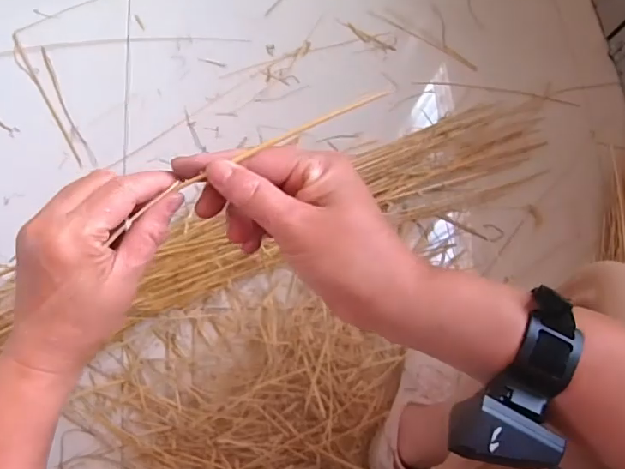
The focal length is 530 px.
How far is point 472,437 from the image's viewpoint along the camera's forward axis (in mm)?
259

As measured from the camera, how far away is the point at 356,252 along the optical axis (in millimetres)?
263

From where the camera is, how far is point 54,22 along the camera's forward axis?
779 mm

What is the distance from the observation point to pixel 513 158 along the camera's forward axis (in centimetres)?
81.4

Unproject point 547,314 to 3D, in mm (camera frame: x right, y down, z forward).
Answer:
(130, 36, 264)

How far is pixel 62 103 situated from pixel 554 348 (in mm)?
761

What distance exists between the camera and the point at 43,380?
0.819 feet

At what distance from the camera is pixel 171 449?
0.636m

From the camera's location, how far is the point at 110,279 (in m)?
0.263

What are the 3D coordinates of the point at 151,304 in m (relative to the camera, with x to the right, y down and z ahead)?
(-0.216, 0.093, 0.681)

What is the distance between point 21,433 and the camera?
238 millimetres

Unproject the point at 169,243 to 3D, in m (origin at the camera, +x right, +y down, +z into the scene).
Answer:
(-0.186, 0.010, 0.675)

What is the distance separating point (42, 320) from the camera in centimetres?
24.2
